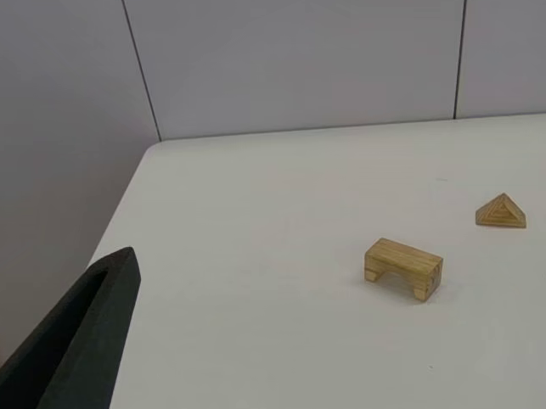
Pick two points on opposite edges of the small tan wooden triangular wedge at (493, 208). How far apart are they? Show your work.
Physical size ≈ 4.1 cm
Endpoints: (478, 208), (521, 210)
Apparent size = √((521 − 478)² + (210 − 208)²) = 43 px
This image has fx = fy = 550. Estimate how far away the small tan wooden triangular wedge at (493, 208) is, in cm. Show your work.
Distance = focal length × physical size / apparent size = 550 × 4.1 / 43 = 52.4 cm
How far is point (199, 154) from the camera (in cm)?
68.9
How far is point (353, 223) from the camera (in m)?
0.56
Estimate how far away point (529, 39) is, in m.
0.65
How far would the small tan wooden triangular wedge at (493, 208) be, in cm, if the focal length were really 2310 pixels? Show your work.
Distance = focal length × physical size / apparent size = 2310 × 4.1 / 43 = 220.3 cm
